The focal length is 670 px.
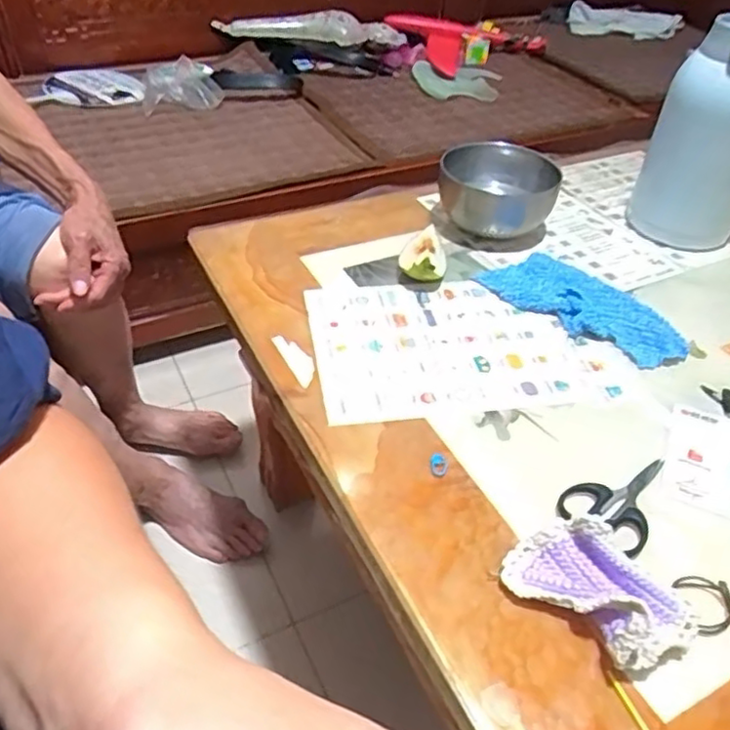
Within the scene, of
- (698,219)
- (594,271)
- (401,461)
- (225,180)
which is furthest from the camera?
(225,180)

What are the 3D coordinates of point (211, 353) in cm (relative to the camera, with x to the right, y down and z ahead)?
(-30.0, -2.2, 130.1)

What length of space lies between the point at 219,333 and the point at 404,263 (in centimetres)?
60.0

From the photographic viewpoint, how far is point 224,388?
127.7 centimetres

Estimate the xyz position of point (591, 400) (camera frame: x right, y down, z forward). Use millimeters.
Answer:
(220, 35, 646)

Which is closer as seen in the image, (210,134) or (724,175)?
(724,175)

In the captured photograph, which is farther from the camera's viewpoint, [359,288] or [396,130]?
[396,130]

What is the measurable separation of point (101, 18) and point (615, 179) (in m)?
1.251

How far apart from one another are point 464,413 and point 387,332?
13.2 cm

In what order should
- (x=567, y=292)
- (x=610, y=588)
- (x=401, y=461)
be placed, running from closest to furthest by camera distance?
(x=610, y=588) → (x=401, y=461) → (x=567, y=292)

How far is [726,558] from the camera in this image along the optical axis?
0.510 metres

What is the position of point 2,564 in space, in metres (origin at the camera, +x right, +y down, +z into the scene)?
(-0.113, 0.062, 0.209)

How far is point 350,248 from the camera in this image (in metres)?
0.822

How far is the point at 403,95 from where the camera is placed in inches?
63.90

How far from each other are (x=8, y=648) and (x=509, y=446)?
1.528 ft

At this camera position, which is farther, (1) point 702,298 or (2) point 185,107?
(2) point 185,107

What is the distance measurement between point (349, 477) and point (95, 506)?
329 mm

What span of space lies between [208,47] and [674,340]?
149.6cm

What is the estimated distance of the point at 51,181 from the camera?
810 mm

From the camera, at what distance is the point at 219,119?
1428mm

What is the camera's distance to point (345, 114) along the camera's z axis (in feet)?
5.327

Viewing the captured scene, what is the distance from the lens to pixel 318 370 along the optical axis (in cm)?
65.7

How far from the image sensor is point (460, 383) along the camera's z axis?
649mm
